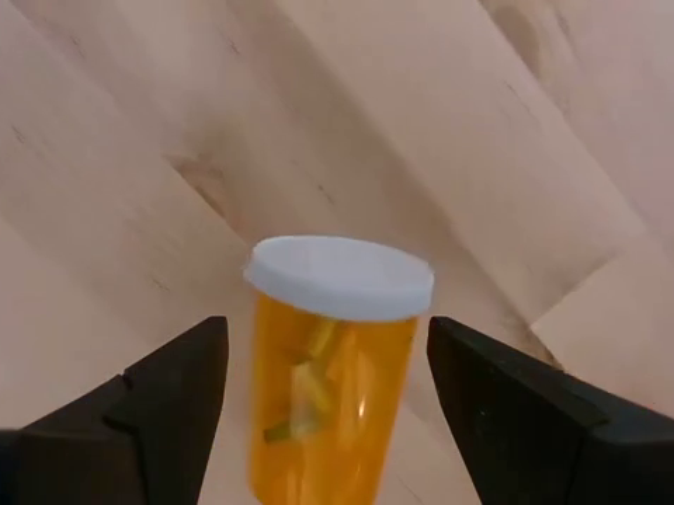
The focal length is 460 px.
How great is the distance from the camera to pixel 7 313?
128mm

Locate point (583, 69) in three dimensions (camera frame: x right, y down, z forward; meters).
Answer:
(0.068, -0.051, 0.134)

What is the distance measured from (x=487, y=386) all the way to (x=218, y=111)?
0.095 meters

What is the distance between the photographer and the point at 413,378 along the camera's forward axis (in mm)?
149

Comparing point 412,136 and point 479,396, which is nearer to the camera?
point 479,396

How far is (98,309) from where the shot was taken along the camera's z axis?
13.1 cm

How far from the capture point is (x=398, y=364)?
5.38 inches

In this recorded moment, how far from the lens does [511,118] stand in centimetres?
13.5

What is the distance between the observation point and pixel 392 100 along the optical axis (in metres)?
0.129

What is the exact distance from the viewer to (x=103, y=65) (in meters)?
0.117

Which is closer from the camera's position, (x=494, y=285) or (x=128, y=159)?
(x=128, y=159)

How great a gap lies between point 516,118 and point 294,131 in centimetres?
6.3

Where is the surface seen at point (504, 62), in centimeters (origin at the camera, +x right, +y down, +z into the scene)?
(4.6, -5.3, 13.1)

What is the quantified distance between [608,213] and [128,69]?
0.145 metres

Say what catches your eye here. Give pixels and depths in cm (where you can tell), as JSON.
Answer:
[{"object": "white cap", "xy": [339, 274]}, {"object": "orange vial", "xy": [327, 386], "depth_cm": 11.0}]

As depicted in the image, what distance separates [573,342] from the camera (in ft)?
0.502

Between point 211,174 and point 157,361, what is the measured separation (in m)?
0.066

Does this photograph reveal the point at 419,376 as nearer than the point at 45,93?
No
